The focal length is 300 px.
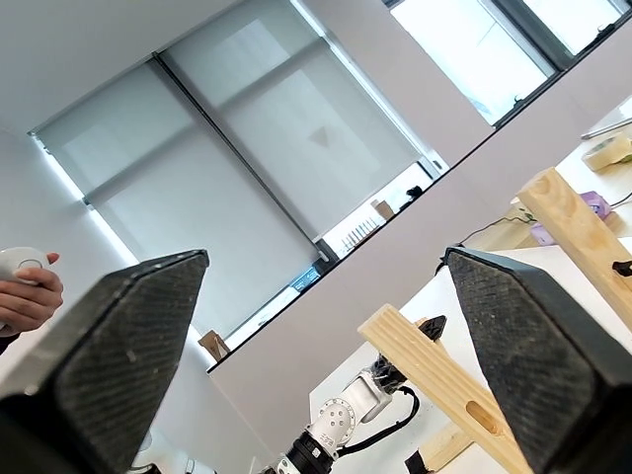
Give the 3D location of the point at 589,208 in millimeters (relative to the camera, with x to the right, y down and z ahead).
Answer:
(231, -31, 261)

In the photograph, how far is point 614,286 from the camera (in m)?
0.243

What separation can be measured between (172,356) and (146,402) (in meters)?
0.011

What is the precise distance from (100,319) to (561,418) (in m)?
0.086

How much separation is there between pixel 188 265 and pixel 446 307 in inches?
31.71

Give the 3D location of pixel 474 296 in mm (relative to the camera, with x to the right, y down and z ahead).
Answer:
(42, 15, 84)

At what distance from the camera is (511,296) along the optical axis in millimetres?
68

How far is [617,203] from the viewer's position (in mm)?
647

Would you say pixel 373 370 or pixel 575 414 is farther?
pixel 373 370

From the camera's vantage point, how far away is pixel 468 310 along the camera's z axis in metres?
0.087

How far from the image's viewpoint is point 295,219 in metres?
2.292

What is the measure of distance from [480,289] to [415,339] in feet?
0.606

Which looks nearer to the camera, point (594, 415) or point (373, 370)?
point (594, 415)

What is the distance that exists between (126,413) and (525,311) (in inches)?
3.27

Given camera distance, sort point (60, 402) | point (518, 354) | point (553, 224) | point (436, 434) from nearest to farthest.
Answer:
point (60, 402) → point (518, 354) → point (553, 224) → point (436, 434)

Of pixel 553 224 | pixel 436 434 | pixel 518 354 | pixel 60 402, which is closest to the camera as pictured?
pixel 60 402

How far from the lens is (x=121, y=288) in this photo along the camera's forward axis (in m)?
0.061

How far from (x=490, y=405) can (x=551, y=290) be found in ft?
0.727

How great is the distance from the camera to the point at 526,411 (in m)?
0.064

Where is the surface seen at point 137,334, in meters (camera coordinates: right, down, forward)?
(-0.038, 0.018, 0.062)

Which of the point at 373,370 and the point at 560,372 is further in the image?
the point at 373,370

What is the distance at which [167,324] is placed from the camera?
72 mm

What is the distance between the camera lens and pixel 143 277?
66mm
